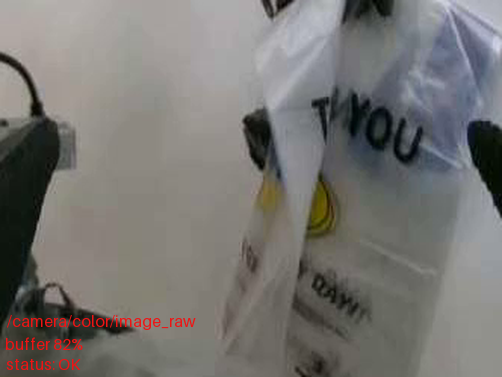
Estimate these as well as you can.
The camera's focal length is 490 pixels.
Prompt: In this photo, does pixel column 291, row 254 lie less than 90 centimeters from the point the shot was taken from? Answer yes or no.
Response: yes

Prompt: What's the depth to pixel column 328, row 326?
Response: ~53.4 centimeters

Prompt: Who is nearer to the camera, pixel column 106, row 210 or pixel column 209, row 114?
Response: pixel column 209, row 114

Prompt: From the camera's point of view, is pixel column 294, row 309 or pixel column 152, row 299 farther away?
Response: pixel column 152, row 299

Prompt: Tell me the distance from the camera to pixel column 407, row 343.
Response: ~49.1 centimeters

